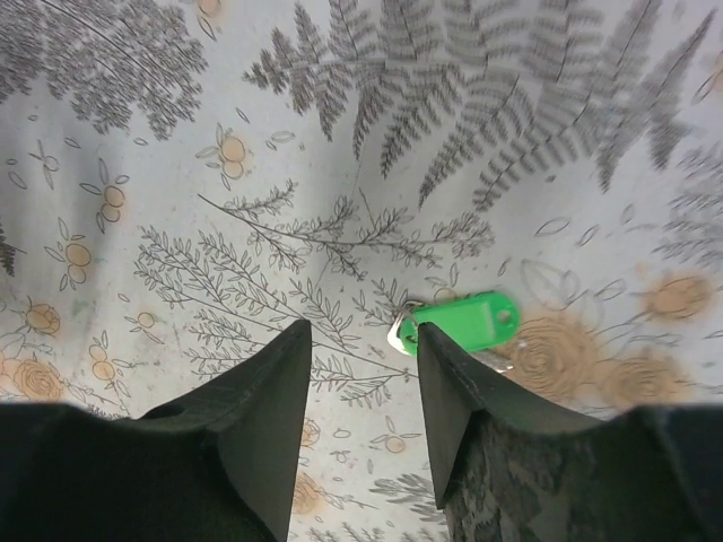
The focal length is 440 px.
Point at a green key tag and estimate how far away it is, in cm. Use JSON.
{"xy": [480, 322], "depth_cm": 17.9}
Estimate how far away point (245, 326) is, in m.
0.200
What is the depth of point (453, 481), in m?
0.089
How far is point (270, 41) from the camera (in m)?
0.161
